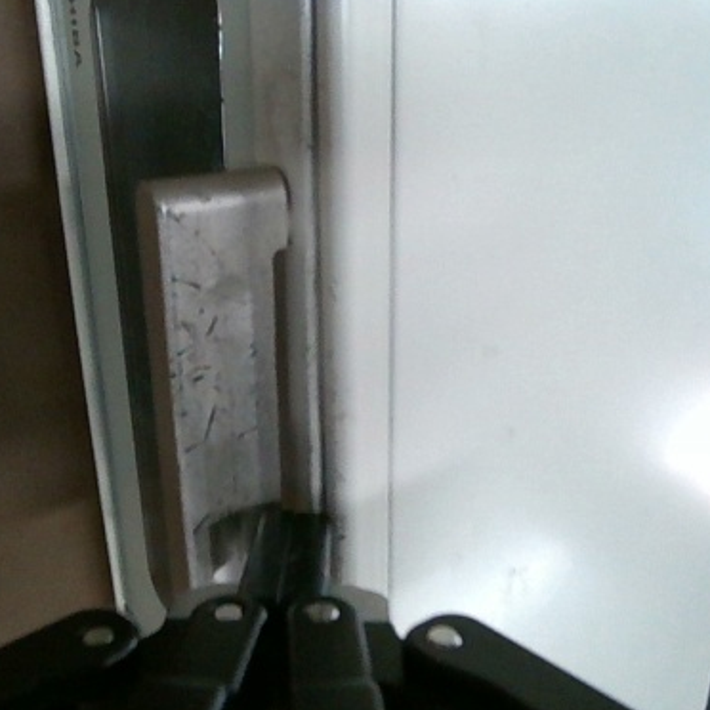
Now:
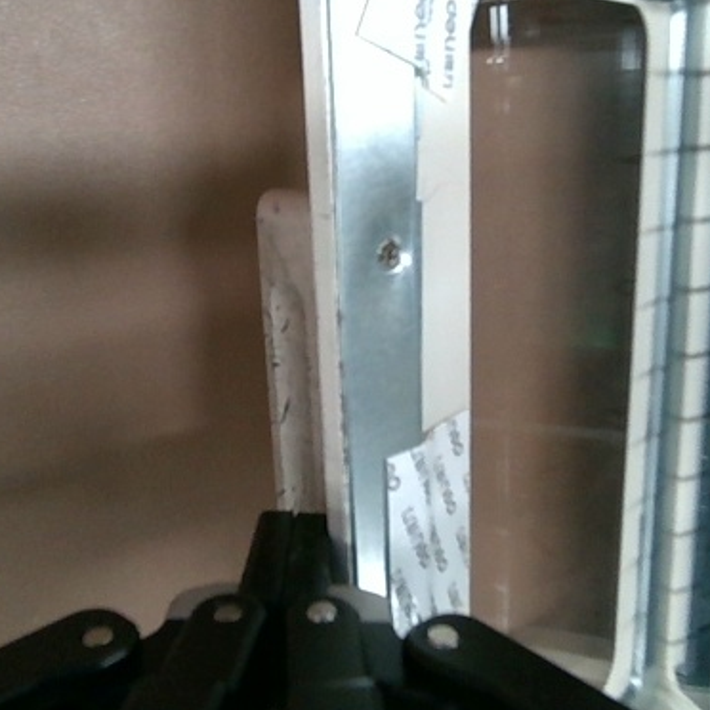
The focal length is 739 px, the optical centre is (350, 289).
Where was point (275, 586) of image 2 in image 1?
on the gripper
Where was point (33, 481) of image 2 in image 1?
out of view
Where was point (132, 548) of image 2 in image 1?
out of view
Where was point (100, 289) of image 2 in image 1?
out of view
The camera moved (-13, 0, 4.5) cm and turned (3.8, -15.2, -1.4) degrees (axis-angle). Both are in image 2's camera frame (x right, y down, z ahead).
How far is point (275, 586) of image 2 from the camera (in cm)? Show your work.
In image 1: it moves with the camera, so can't triangulate
Estimated depth: about 11.9 cm
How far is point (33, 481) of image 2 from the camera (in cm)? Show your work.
In image 1: out of view, so can't triangulate
Estimated depth: about 21.9 cm
